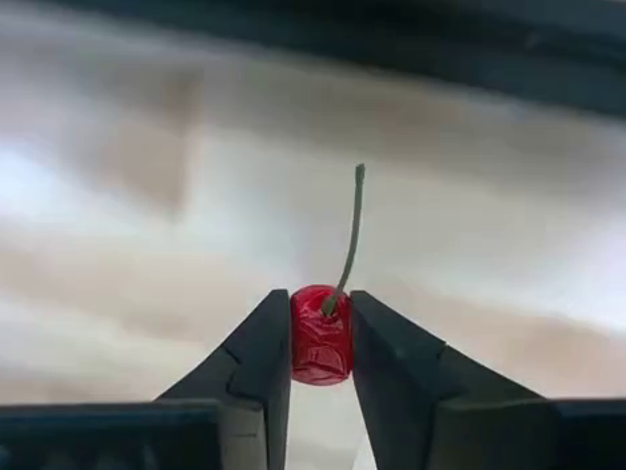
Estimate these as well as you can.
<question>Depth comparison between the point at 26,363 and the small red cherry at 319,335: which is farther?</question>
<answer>the point at 26,363</answer>
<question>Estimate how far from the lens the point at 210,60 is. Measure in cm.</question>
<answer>10.6 cm</answer>
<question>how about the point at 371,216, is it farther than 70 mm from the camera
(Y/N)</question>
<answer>Y</answer>
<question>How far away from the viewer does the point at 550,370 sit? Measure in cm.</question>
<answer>12.9 cm</answer>
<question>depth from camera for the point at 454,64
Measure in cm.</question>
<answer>8.8 cm</answer>
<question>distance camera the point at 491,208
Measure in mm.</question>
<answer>112 mm</answer>
